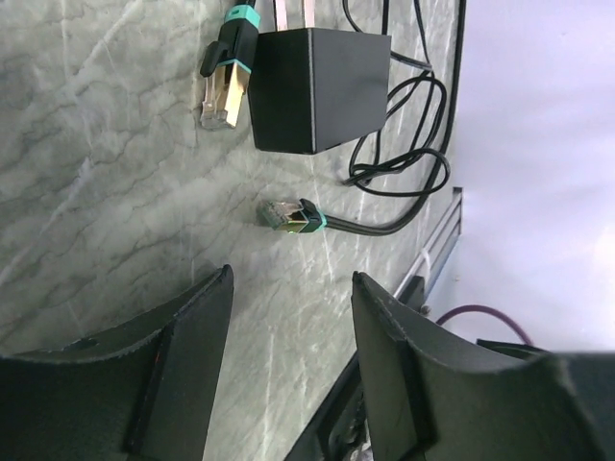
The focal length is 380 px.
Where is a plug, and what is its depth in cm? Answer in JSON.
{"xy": [227, 64], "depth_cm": 12.4}
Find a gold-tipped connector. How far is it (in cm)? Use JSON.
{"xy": [227, 84], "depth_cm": 12.4}
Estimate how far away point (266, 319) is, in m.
0.183
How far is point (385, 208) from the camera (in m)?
0.293
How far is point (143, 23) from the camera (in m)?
0.108
